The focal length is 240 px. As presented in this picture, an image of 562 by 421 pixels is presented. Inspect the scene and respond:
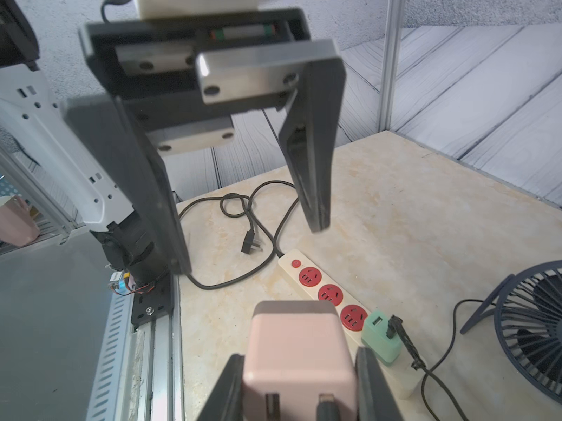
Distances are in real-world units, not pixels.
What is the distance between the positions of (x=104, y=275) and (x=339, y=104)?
0.562 metres

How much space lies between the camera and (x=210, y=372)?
0.315 metres

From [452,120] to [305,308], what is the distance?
723 millimetres

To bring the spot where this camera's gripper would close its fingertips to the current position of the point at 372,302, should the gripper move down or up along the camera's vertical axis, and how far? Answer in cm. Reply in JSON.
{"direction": "down", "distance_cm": 7.5}

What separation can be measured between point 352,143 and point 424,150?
0.195 metres

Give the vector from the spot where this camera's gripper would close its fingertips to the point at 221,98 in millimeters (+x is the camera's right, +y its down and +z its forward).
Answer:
(-28, -106, 25)

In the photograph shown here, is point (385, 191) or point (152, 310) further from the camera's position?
point (385, 191)

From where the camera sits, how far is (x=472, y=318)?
29.5 centimetres

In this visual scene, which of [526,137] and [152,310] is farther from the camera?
[526,137]

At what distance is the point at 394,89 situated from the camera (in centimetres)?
76.3

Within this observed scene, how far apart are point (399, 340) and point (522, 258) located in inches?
11.23

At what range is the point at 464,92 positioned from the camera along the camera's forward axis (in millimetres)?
589

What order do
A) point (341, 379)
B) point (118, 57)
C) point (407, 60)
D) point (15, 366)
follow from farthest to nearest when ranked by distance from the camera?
1. point (407, 60)
2. point (15, 366)
3. point (118, 57)
4. point (341, 379)

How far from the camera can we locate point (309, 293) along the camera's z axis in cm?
35.1

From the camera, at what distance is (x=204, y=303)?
396 mm

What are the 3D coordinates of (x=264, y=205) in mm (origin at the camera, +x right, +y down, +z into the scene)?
(-40, -8, 573)

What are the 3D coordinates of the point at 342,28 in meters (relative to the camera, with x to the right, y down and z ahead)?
(0.170, -0.468, 0.685)

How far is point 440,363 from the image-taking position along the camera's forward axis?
0.925 feet

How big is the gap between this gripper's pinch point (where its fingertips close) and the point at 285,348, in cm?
1.1

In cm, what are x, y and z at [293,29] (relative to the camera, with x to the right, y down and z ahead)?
(0.6, -7.8, 11.5)

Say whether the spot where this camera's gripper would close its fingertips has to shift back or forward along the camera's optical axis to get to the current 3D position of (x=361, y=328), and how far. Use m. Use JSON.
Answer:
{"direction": "forward", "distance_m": 0.205}

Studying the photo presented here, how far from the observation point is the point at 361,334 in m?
0.276

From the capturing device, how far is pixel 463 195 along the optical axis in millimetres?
497

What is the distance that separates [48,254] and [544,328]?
2.916 feet

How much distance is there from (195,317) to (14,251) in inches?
23.31

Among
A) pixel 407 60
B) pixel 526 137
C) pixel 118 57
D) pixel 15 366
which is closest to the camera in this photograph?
pixel 118 57
